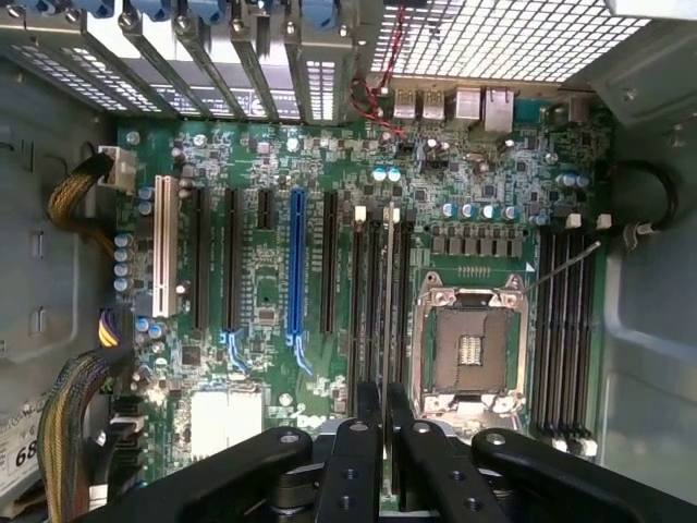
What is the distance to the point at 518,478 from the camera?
9.3 cm

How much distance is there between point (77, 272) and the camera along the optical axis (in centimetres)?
24.2

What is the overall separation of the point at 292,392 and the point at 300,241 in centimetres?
9.9

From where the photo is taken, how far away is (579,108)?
0.848ft

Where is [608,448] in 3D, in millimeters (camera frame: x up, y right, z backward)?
(-120, 172, -281)

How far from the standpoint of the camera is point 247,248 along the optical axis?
0.275m

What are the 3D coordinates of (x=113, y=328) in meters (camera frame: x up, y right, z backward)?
(-0.035, -0.132, -0.240)

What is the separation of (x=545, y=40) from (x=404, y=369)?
19.9 centimetres

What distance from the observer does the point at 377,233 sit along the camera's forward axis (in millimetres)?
273

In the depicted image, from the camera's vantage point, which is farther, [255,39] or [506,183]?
[506,183]

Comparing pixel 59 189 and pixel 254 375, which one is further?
pixel 254 375

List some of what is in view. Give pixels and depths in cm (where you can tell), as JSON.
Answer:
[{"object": "ram", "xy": [390, 294]}, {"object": "empty processor socket", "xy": [471, 344], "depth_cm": 28.3}]

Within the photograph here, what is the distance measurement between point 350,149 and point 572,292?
0.568 ft

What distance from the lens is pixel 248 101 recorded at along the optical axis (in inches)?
9.35

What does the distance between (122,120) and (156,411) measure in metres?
0.187

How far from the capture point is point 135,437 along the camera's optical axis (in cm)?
27.0

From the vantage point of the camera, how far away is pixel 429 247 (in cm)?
28.0

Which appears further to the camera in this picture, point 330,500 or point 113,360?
point 113,360
